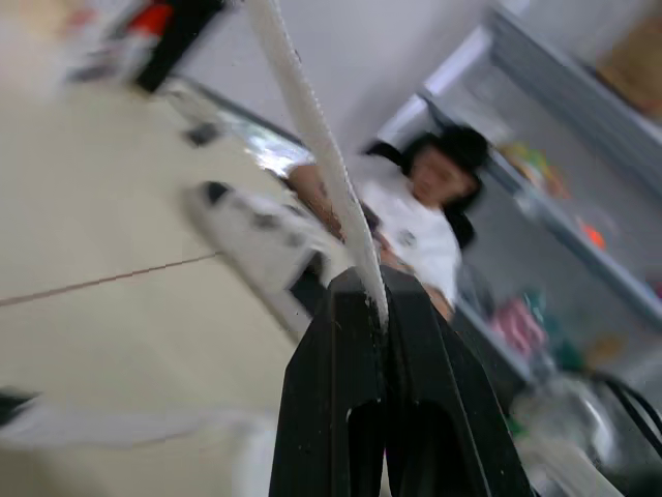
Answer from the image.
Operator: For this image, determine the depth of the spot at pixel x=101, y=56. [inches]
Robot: Close to 18in.
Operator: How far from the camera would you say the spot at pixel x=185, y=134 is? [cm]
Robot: Roughly 66cm from the viewpoint.
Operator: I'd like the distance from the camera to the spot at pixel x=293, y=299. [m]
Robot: 0.38m or so.
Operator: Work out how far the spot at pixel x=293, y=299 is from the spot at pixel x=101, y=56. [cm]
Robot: I get 35cm.
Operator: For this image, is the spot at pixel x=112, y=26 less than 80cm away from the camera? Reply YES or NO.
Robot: YES
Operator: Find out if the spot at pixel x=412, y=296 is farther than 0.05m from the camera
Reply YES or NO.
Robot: YES
